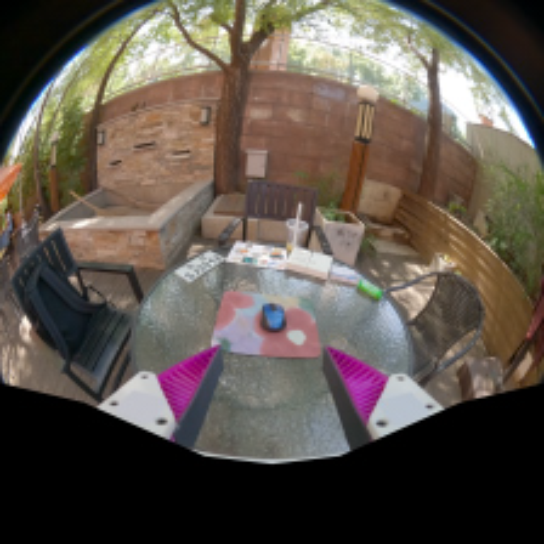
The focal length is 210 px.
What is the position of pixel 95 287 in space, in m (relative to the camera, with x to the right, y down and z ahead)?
(-1.693, 0.158, 1.491)

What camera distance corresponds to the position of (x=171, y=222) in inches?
72.24

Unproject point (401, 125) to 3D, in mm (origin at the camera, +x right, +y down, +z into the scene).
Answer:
(2360, -2666, 2570)

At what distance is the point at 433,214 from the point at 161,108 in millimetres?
4583

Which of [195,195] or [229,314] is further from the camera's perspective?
[195,195]

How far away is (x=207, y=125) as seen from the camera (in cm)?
255.9

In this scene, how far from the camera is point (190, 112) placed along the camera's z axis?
7.864ft

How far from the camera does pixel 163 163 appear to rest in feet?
9.44

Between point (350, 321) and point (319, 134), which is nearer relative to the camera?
point (350, 321)

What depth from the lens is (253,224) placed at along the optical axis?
2.31 m

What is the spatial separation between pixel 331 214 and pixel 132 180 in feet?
11.38

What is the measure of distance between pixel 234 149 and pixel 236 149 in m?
0.08

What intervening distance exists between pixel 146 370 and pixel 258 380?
0.25m

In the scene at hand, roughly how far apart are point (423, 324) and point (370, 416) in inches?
49.44

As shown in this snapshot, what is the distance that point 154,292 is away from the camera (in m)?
0.57

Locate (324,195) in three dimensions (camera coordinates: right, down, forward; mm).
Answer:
(879, -1289, 3384)

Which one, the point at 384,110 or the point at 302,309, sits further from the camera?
the point at 384,110

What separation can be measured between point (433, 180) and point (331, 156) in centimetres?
184.1

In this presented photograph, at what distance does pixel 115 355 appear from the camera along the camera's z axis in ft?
2.06

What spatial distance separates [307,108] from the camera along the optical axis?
8.522ft

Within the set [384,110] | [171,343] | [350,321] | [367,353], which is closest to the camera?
[171,343]

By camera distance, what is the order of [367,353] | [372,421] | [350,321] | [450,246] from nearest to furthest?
[372,421] → [367,353] → [350,321] → [450,246]

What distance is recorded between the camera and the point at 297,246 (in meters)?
0.83
